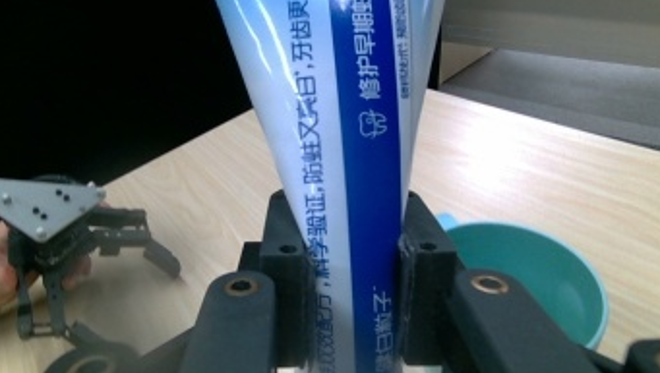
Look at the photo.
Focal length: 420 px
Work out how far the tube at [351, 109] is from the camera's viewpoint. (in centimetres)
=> 7.8 cm.
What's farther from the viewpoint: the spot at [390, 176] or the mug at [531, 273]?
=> I'd go with the mug at [531, 273].
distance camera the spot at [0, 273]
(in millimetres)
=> Roughly 316 mm.
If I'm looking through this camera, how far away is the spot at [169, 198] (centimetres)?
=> Its depth is about 51.6 cm.
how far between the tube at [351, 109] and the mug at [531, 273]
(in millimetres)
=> Approximately 194 mm.
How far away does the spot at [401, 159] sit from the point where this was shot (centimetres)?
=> About 8.2 cm from the camera.
